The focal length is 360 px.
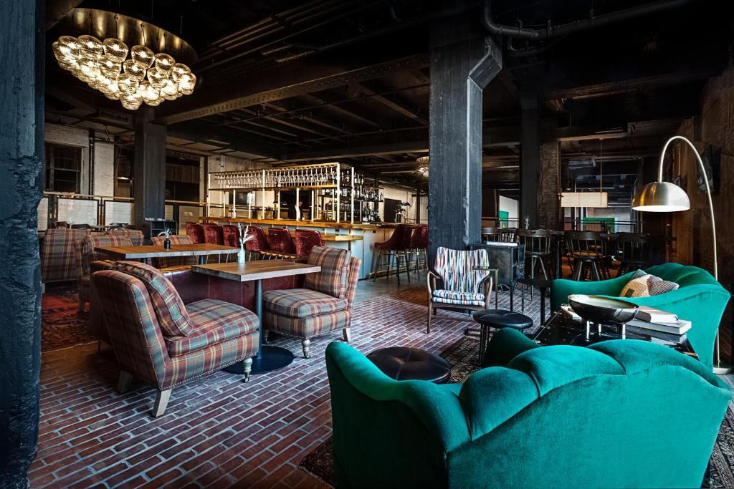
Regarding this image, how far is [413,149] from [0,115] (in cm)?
1038

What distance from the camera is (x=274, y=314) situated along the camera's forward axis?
11.9 ft

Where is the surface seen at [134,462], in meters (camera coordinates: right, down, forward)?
(-1.24, 1.17, 1.94)

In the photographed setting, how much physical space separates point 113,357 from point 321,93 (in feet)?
22.9

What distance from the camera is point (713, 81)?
6.44m

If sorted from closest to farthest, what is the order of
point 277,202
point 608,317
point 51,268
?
point 608,317
point 51,268
point 277,202

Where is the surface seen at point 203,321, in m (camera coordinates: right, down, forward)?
(-1.24, 0.59, 2.76)

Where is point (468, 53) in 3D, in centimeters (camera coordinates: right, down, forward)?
(141, -266, 506)

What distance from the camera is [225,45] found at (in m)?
5.91

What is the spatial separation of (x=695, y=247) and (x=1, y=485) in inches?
403

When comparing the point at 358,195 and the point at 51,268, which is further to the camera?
the point at 358,195

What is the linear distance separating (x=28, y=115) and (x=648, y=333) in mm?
3126

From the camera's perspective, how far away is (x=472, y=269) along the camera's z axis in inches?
184

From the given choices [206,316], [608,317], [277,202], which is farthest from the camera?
[277,202]

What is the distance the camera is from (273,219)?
9625 mm

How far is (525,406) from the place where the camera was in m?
0.87

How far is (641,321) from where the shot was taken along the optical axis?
2.16 m

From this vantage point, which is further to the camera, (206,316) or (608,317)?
(206,316)

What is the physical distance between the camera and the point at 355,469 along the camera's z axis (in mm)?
1238

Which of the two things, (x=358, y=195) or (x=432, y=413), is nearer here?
(x=432, y=413)

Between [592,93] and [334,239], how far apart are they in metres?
6.13

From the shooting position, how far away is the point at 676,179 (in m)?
9.19

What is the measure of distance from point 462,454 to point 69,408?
285cm
